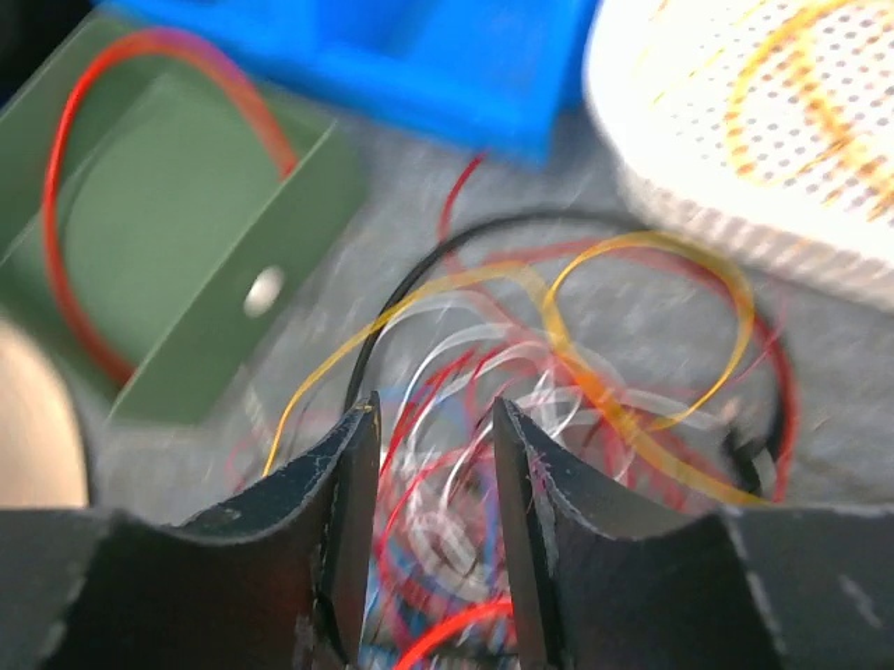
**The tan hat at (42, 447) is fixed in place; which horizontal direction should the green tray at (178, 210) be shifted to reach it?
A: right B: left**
B

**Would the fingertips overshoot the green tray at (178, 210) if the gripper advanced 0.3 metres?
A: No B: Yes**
B

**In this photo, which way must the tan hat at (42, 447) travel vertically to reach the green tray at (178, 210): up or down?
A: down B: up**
B

